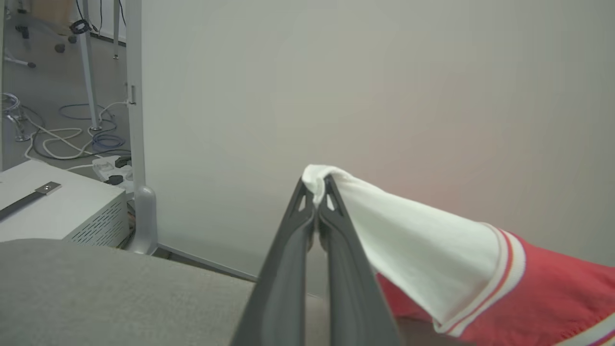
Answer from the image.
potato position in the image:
No potato visible
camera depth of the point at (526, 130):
330mm
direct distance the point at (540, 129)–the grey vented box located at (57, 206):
884mm
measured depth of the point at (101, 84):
1436mm
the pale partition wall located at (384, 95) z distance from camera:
338mm
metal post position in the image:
(135, 120)
